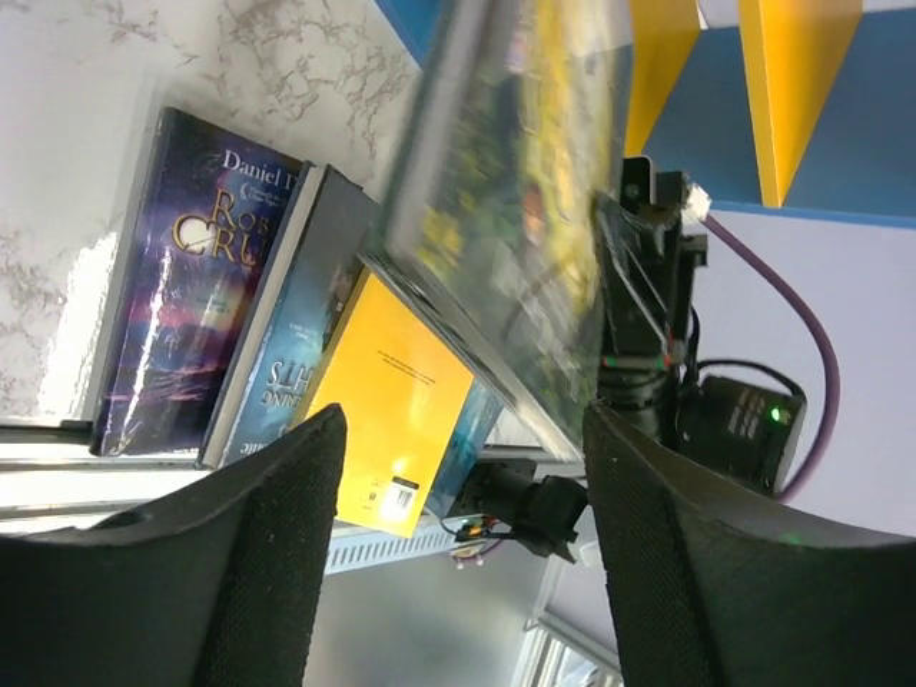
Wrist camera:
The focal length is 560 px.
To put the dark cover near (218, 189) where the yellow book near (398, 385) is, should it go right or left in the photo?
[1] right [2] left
1
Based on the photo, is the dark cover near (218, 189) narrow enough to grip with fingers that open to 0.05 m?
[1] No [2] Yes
1
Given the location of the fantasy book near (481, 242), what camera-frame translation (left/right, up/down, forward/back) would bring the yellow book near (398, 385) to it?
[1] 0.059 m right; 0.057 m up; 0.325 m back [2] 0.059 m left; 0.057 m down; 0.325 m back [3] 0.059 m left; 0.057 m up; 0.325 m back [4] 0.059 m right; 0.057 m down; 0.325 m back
1
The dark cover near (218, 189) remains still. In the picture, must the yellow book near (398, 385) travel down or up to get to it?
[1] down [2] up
2
